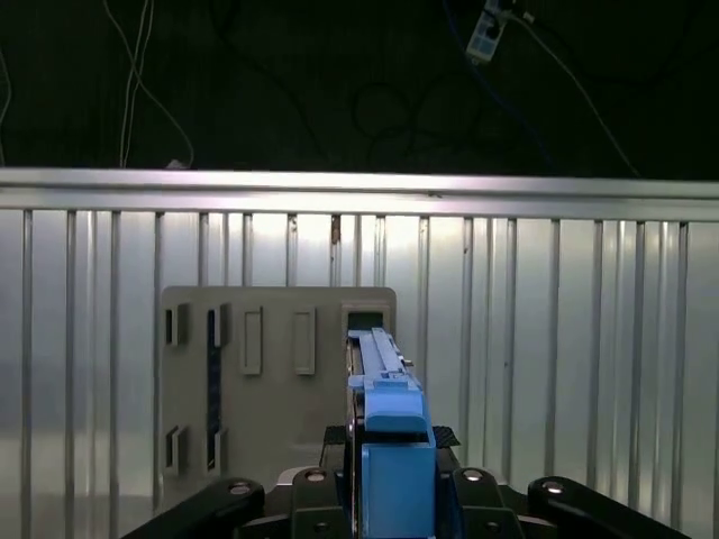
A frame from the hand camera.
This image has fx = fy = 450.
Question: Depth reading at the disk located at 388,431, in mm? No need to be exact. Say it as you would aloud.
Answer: one hundred twenty-nine millimetres

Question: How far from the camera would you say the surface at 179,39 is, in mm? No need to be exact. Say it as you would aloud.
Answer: one thousand two hundred four millimetres

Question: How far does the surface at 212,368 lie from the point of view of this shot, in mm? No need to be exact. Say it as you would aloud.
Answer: three hundred seventy-eight millimetres

